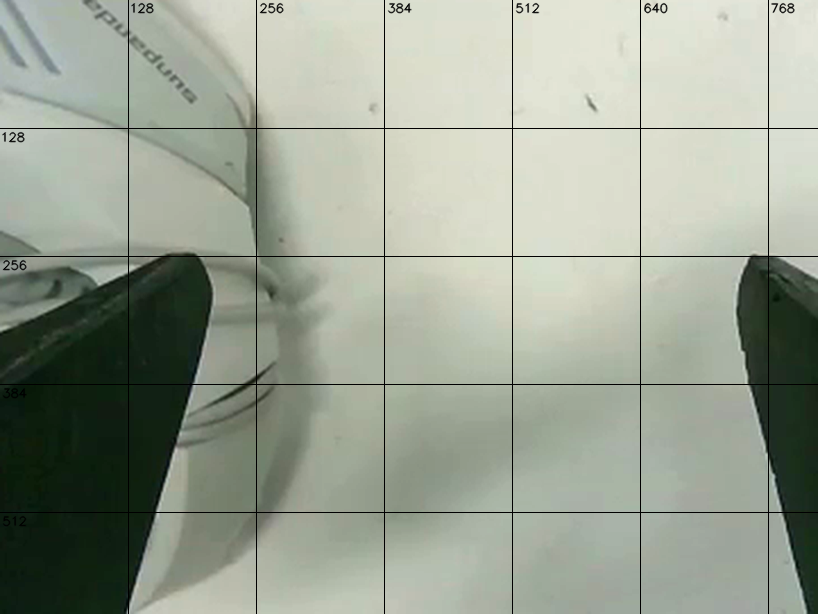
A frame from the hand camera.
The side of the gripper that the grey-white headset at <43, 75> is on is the left.
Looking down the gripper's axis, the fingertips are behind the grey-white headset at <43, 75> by sixty-seven millimetres.
